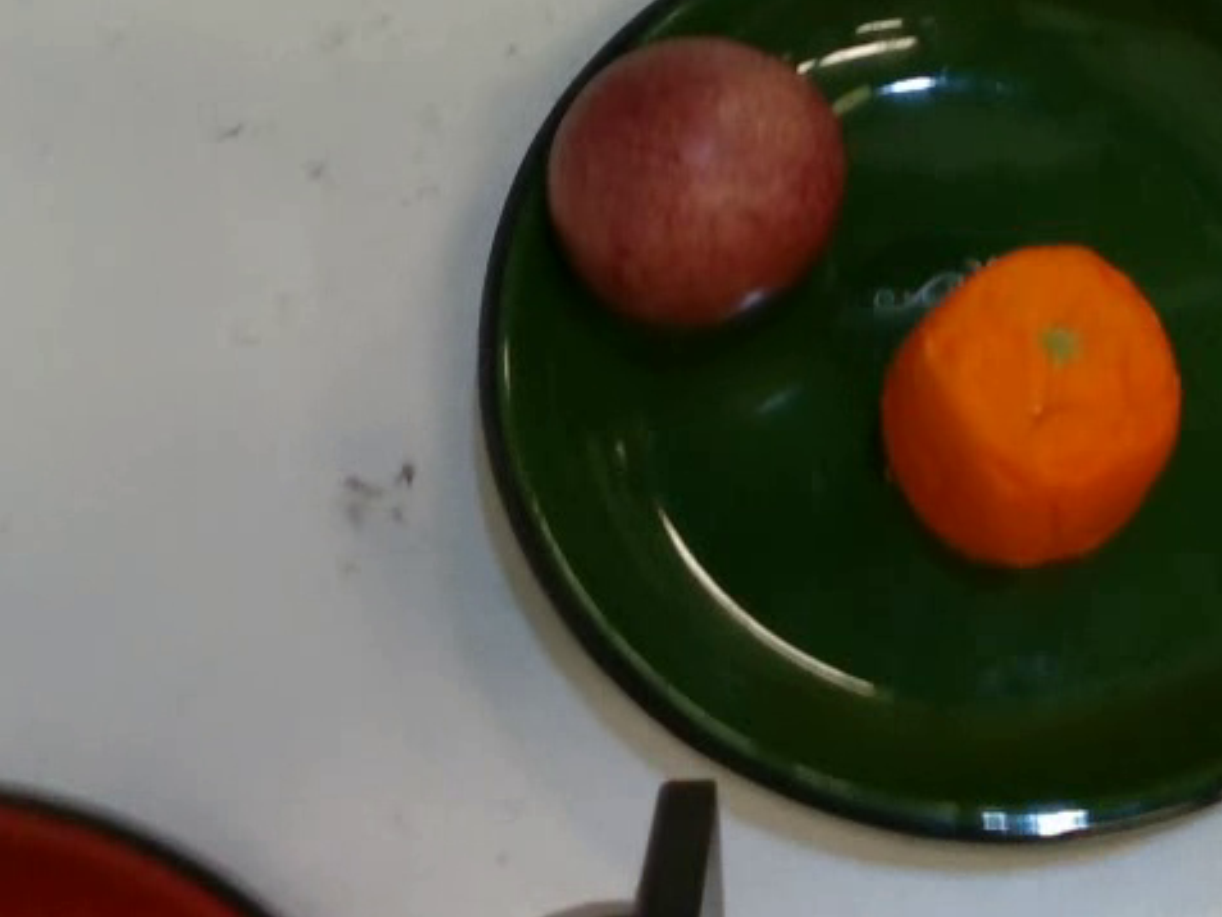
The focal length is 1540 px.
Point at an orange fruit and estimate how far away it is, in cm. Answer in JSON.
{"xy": [1028, 405], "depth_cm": 32.0}
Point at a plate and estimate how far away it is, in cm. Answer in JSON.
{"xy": [723, 582], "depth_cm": 35.6}
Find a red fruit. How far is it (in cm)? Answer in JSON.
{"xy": [698, 175], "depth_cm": 32.7}
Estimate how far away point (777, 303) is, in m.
0.379
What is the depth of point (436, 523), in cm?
36.4
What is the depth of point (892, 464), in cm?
35.8
